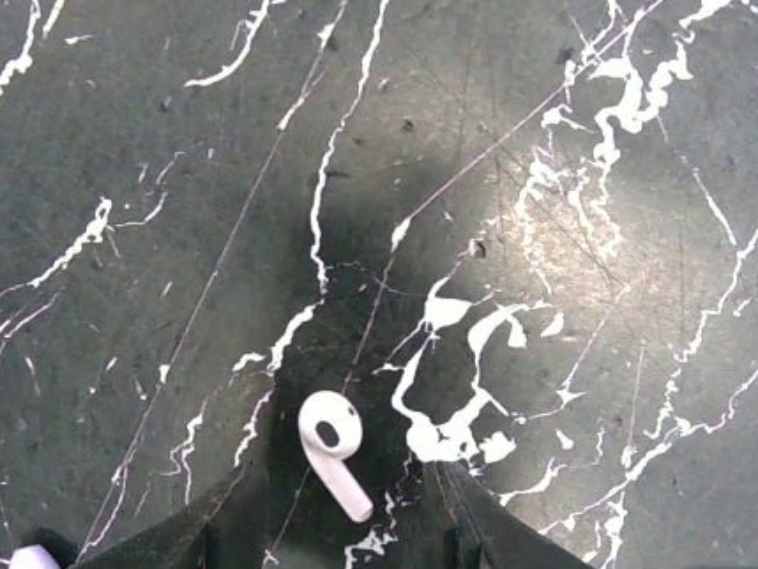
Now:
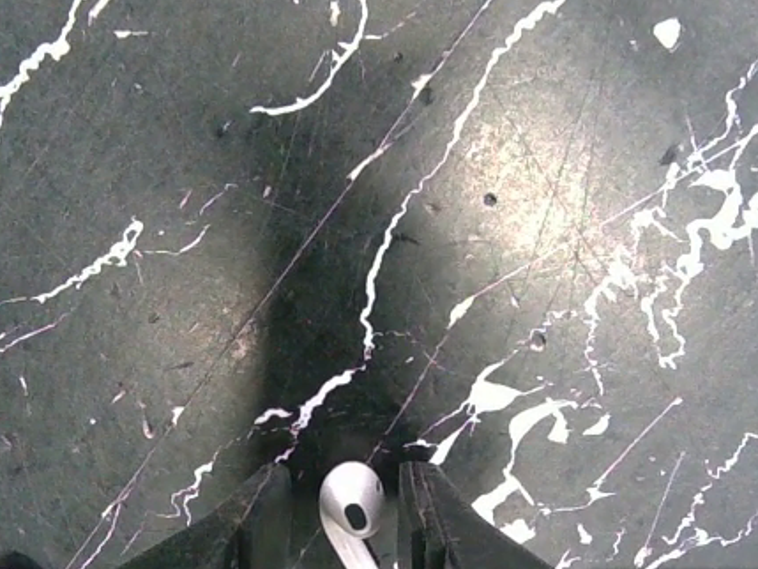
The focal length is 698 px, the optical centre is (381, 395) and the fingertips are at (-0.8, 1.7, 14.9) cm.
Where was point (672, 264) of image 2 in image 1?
[589, 155]
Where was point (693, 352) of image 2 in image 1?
[630, 237]
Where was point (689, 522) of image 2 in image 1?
[668, 412]
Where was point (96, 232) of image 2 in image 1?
[73, 215]
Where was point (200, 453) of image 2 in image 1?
[190, 407]
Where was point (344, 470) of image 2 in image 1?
[317, 398]
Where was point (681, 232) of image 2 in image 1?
[590, 123]
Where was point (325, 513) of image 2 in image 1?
[308, 446]
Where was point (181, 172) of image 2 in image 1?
[136, 149]
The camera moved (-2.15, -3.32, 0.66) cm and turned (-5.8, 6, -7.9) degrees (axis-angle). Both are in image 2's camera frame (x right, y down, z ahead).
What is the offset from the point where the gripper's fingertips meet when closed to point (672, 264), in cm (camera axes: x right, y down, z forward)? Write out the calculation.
Match in image 1: (589, 155)
Lens distortion: small
Without the rotation = (589, 155) rotated by (5.8, -6, 7.9) degrees = (554, 108)
Shift in y = 108 - 264 = -156 px
Pixels from centre = 108 - 395 = -287 px
Depth = (focal length · move down - pixels from centre · move ahead) / shift = (698 · (-3.32) - (-287) · 0.66) / (-156) = (-2317.36 - (-189.42)) / (-156) = -2127.94 / (-156) = 13.6 cm
Right of the camera = (x - centre x) · depth / focal length = (672 - 381) · 13.6 / 698 = 5.7 cm
Down from the camera = (y - centre y) · depth / focal length = (264 - 395) · 13.6 / 698 = -2.6 cm
Offset = (right, down, depth) - fingertips = (5.7, -2.6, 13.6) - (-0.8, 1.7, 14.9) = (6.5, -4.3, -1.3) cm
Between the fingers? no
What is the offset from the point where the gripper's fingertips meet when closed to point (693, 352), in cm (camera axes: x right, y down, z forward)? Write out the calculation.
Match in image 1: (630, 237)
Lens distortion: small
Without the rotation = (630, 237) rotated by (5.8, -6, 7.9) degrees = (579, 198)
Shift in y = 198 - 352 = -154 px
Pixels from centre = 198 - 395 = -197 px
Depth = (focal length · move down - pixels from centre · move ahead) / shift = (698 · (-3.32) - (-197) · 0.66) / (-154) = (-2317.36 - (-130.02)) / (-154) = -2187.34 / (-154) = 14.2 cm
Right of the camera = (x - centre x) · depth / focal length = (693 - 381) · 14.2 / 698 = 6.3 cm
Down from the camera = (y - centre y) · depth / focal length = (352 - 395) · 14.2 / 698 = -0.9 cm
Offset = (right, down, depth) - fingertips = (6.3, -0.9, 14.2) - (-0.8, 1.7, 14.9) = (7.1, -2.6, -0.7) cm
Between the fingers? no
